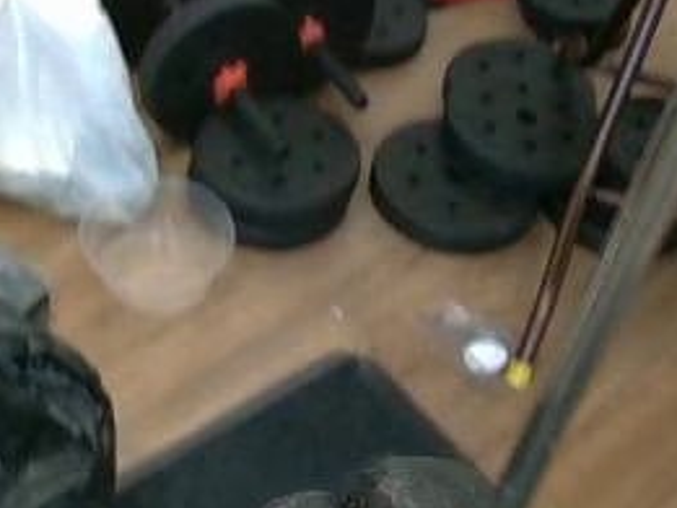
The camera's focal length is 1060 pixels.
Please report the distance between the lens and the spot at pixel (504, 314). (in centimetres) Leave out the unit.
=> 115.2
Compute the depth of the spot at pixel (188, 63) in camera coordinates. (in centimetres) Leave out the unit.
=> 115.3
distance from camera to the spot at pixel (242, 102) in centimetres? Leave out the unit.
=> 117.7
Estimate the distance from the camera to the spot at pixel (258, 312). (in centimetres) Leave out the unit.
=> 111.5
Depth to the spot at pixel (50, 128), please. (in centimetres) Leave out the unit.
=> 110.8
